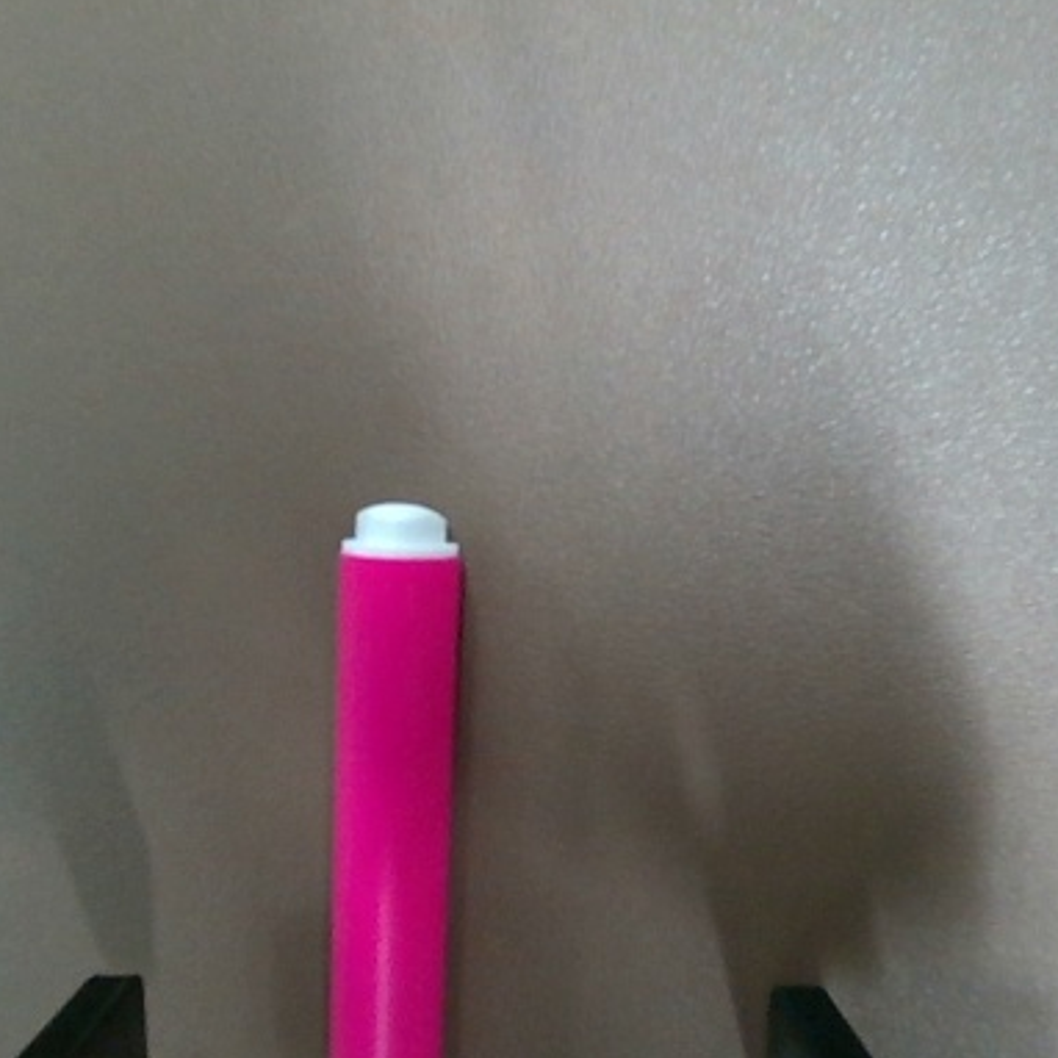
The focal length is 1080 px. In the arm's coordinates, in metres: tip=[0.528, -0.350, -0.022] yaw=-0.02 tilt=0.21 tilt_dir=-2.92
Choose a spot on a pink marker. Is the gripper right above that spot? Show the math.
Pink marker: at (397, 566)
Going straight down, the gripper lands at: (459, 1005)
Gap right in the image ≈ 0.003 m
Gap up in the image ≈ 0.070 m
Image right, in the arm's axes = (cos(yaw), sin(yaw)) = (cos(-0.02), sin(-0.02)) = (1.000, -0.020)
Image up, in the arm's axes = (-sin(yaw), cos(yaw)) = (0.020, 1.000)
Move = gap right × image right + gap up × image up = 0.003 × (1.000, -0.020) + 0.070 × (0.020, 1.000) = (0.004, 0.070) m
New position = tip + move = (0.528, -0.350) + (0.004, 0.070) = (0.532, -0.280) m
Distance to move = √(0.004² + 0.070²) = 0.070 m
Lined up (within 0.02 m)? 0.070 ≥ 0.02, so no
